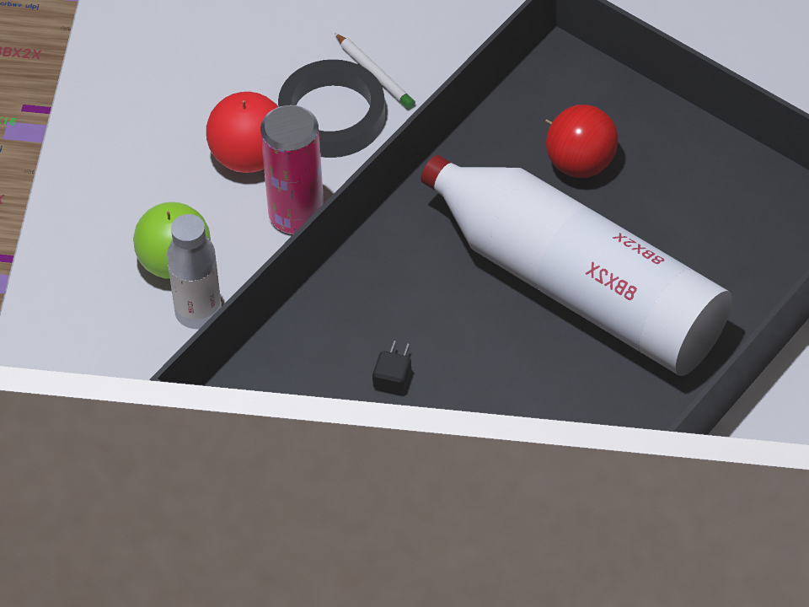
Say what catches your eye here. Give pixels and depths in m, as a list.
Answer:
- marker [376,72]: 3.220 m

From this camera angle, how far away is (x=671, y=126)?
3181mm

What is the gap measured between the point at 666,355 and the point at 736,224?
20.4 cm

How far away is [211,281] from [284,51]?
33.6cm

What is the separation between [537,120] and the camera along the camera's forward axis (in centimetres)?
318.9

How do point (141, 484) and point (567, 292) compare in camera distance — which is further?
point (567, 292)

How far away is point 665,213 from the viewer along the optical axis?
3.120 m

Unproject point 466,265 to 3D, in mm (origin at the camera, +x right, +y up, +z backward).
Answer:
(58, 35, -3090)

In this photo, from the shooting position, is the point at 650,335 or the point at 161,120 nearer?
the point at 650,335

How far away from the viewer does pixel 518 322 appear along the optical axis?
305.1 centimetres

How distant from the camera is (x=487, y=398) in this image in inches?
118.20

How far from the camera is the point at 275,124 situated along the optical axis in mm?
3026

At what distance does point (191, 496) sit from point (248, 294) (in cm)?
61.5

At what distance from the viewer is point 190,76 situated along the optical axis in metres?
3.236

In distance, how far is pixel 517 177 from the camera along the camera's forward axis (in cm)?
304.2

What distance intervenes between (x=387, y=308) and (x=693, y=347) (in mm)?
289

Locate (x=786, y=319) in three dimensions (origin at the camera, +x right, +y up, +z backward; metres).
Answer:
(0.344, -0.014, -2.995)

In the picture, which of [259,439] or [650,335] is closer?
[259,439]
